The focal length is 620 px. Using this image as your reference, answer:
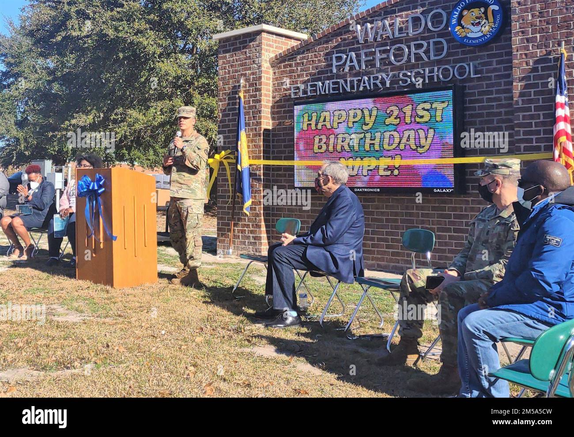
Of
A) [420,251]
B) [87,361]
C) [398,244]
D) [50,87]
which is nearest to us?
[87,361]

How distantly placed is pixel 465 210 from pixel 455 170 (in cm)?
60

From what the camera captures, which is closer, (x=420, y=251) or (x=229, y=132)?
(x=420, y=251)

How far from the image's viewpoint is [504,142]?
28.4ft

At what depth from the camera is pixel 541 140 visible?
812 centimetres

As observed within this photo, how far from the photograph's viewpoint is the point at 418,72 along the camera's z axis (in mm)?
9531

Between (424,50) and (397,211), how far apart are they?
2511 millimetres

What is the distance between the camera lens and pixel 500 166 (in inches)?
187

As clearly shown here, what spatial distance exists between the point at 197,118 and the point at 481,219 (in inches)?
678

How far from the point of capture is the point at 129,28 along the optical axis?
69.9 ft

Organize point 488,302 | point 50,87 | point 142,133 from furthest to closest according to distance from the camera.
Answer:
point 50,87 → point 142,133 → point 488,302

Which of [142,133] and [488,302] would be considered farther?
[142,133]

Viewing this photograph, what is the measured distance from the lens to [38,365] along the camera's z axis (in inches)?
195

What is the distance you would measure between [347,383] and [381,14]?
7020 mm

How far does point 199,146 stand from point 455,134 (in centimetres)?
371

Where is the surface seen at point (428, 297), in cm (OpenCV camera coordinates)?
(115, 64, 505)

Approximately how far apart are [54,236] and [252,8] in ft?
48.5

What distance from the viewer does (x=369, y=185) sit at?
33.1ft

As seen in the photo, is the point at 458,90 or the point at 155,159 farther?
the point at 155,159

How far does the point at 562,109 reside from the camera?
7832 millimetres

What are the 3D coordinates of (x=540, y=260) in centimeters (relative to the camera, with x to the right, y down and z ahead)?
(152, 25, 371)

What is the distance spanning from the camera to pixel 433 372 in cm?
499

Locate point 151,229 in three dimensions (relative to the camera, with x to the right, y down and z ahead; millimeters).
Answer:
(-1888, 160, 8633)
